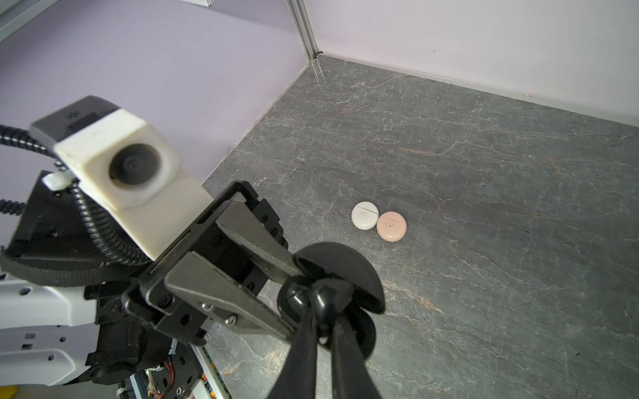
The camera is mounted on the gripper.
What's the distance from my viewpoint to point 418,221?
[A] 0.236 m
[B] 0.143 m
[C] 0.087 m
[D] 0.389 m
D
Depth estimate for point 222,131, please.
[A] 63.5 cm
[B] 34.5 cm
A
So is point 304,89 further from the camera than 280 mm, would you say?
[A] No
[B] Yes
B
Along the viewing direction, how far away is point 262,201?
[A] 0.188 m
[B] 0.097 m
A
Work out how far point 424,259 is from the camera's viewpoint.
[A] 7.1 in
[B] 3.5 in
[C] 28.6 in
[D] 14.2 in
D
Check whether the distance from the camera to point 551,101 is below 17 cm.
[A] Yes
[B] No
B
